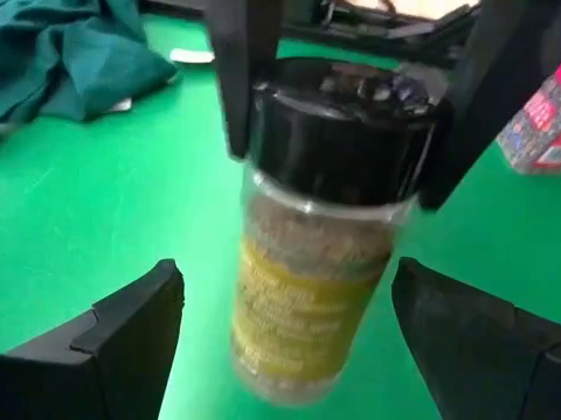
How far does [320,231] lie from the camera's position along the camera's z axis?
0.277ft

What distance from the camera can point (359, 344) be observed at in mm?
242

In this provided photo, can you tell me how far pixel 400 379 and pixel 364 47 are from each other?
1.158 feet

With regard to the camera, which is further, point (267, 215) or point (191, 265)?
point (191, 265)

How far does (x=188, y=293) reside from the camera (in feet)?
0.81

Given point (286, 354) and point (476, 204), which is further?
point (476, 204)

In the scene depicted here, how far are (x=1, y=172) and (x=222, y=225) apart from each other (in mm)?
187

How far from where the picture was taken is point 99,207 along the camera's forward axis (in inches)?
11.02

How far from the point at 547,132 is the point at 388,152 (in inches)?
12.35

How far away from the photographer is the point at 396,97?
0.08 meters

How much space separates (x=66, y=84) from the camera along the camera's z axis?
0.34 m

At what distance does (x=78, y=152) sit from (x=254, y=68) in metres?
0.28

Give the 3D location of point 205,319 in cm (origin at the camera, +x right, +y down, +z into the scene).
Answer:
(-4.9, 7.0, 23.9)

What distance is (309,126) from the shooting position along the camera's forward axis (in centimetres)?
7.4

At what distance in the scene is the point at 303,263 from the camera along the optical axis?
91 millimetres

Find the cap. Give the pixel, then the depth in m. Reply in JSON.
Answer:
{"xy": [343, 130], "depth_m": 0.072}

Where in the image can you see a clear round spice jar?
(313,280)

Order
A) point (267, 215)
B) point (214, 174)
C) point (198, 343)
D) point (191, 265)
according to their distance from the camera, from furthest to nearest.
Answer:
1. point (214, 174)
2. point (191, 265)
3. point (198, 343)
4. point (267, 215)

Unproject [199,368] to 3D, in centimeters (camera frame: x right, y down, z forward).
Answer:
(-4.9, 9.4, 22.1)
